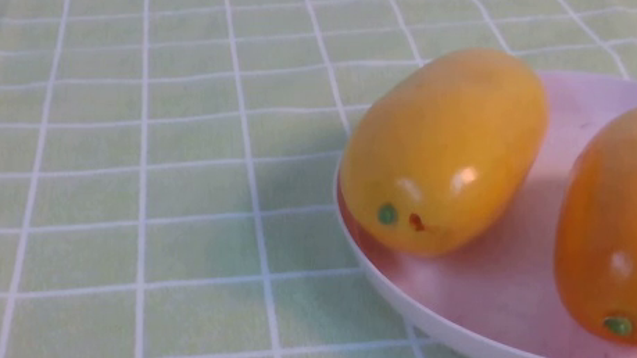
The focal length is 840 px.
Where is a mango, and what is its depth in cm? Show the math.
Position in the image: (444, 147)
Endpoints: (377, 103), (514, 194)
Size in pixels = sqrt((514 - 377)^2 + (194 - 103)^2) = 164 px
Actual size: about 5.7 cm
Depth = focal length * actual size / size in pixels = 840 * 5.7 / 164 = 29.2 cm
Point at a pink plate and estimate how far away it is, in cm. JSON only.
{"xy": [500, 290], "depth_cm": 30.1}
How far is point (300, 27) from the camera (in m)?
0.473
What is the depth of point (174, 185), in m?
0.364
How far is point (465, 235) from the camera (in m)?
0.273
